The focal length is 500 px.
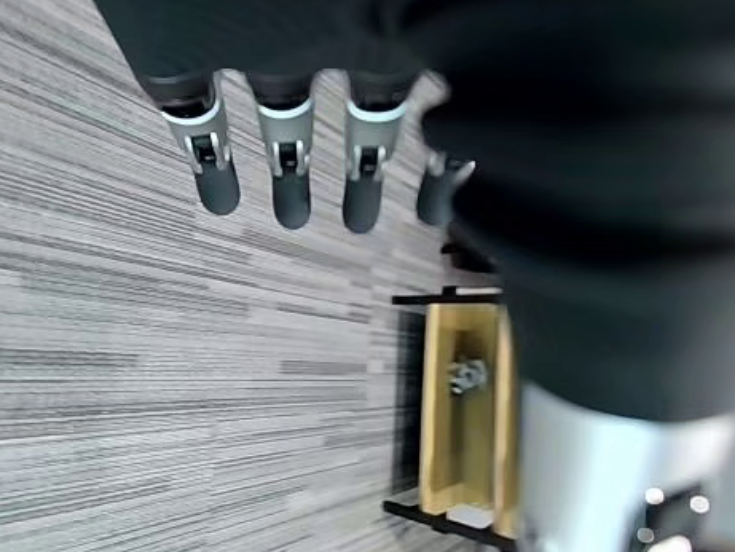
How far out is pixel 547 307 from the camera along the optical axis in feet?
0.244

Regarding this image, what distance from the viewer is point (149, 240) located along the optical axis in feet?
2.435

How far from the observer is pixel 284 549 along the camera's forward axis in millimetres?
947

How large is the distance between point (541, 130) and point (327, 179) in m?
1.049

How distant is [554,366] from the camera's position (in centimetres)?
8.1

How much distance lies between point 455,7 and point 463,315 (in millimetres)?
1310

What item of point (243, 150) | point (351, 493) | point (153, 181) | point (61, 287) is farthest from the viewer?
point (351, 493)

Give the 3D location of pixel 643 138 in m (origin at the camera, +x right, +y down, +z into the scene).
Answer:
(0.031, -0.015, 0.057)

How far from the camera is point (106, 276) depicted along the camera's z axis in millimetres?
687

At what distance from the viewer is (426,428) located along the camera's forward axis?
124.0 cm

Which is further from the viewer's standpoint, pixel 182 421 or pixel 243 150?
pixel 243 150

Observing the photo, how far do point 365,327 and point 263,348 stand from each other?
334mm

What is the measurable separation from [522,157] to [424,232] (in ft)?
4.564

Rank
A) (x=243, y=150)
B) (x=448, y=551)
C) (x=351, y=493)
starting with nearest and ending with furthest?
(x=243, y=150)
(x=351, y=493)
(x=448, y=551)

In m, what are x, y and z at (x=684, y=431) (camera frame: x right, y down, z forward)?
(0.051, 0.025, 0.080)

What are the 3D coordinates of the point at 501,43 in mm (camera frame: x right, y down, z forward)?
(16, -28, 62)

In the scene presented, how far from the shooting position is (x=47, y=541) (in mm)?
610

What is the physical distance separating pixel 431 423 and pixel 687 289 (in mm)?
1238

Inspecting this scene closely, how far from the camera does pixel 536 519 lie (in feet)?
0.346

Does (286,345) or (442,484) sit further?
(442,484)

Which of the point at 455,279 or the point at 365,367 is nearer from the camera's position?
the point at 365,367

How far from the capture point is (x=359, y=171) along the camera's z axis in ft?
0.465

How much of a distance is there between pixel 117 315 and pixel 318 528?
634mm
